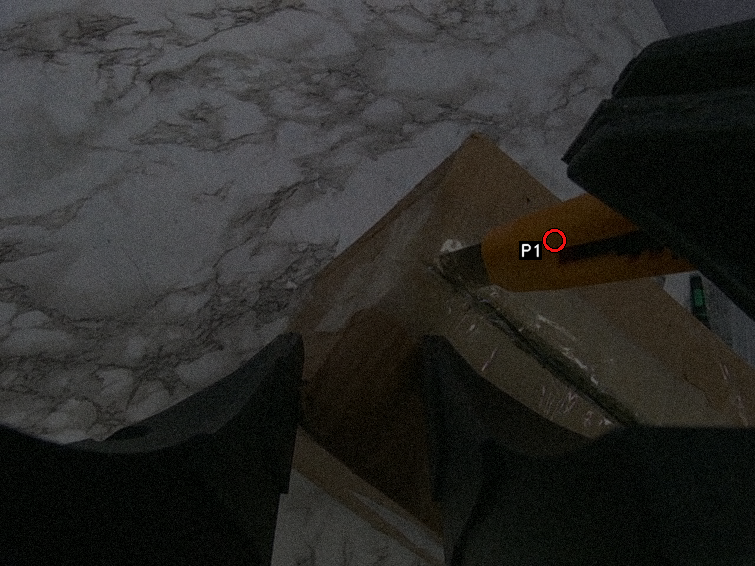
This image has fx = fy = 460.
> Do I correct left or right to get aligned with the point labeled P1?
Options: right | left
right
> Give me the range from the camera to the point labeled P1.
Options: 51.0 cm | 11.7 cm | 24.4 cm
11.7 cm
